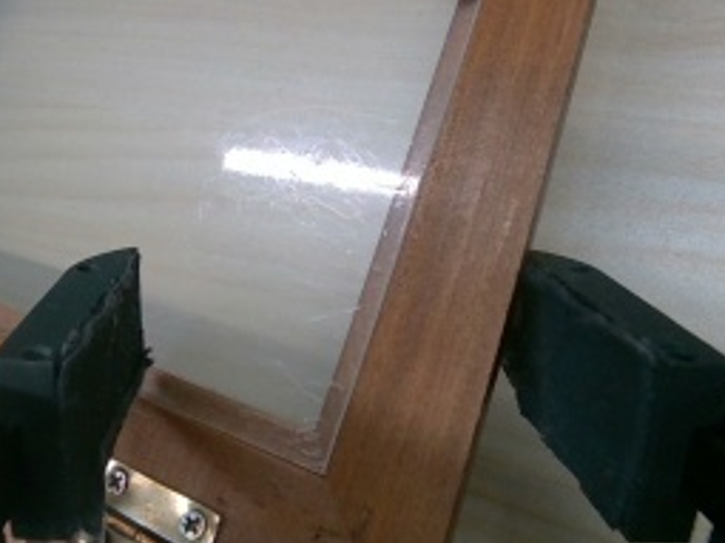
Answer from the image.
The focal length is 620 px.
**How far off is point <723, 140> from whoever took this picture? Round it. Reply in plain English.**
About 15 centimetres.

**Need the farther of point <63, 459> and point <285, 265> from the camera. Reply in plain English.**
Point <285, 265>.

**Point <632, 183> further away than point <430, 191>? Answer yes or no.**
Yes.

